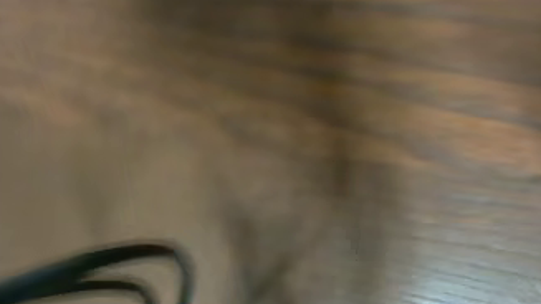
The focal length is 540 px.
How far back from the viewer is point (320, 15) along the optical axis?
0.23 m

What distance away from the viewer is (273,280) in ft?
0.75

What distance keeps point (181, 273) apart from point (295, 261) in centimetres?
6.3

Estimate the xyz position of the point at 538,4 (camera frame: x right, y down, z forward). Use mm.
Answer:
(92, -51, 179)

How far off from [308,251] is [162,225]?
8.1 cm

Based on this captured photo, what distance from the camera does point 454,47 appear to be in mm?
194

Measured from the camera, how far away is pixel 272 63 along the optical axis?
0.777 feet

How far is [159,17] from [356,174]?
0.431ft

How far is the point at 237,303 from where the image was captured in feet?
0.78

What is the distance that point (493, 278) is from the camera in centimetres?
17.8

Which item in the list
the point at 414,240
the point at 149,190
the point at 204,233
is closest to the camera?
the point at 414,240

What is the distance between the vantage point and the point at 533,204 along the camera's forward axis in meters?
0.17

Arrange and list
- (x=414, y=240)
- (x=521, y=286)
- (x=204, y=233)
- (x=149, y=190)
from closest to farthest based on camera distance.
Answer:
1. (x=521, y=286)
2. (x=414, y=240)
3. (x=204, y=233)
4. (x=149, y=190)

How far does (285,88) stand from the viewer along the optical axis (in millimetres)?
233

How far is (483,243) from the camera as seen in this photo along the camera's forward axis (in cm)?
18.1

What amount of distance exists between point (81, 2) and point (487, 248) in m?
0.24

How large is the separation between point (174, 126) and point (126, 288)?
0.09 meters

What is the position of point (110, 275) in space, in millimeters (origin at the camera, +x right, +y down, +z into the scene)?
(-82, 64, 282)

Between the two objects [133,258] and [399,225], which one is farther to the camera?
[133,258]

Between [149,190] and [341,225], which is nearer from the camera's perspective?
[341,225]

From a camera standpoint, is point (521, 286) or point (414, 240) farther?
point (414, 240)

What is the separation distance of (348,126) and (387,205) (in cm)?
3.6

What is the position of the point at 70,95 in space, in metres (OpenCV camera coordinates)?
(-0.107, -0.030, 0.308)
